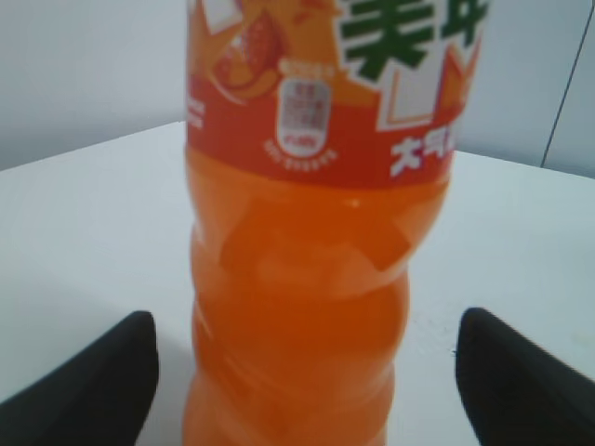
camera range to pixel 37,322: 23.1cm.
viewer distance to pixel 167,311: 25.6cm.
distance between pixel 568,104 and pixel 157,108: 50.4cm.
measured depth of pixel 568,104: 55.3cm.
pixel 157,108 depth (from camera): 58.0cm.
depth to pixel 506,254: 33.1cm.
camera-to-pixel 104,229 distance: 31.7cm.
